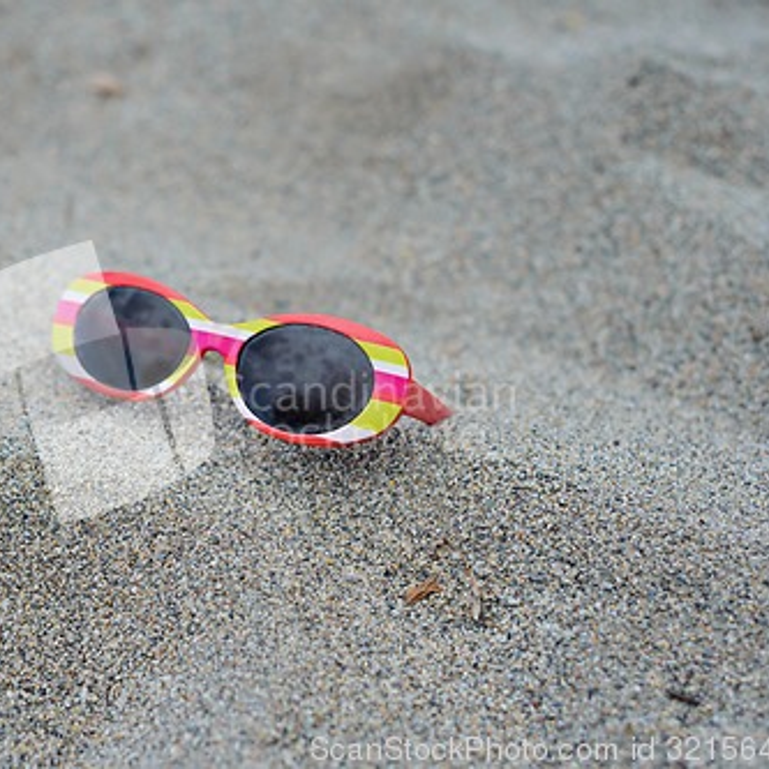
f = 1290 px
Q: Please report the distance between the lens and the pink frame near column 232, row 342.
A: 16.6 inches
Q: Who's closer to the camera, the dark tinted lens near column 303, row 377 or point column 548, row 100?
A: the dark tinted lens near column 303, row 377
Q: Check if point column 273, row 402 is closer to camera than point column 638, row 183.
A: yes
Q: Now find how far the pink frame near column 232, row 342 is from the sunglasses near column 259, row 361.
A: 0.4 inches
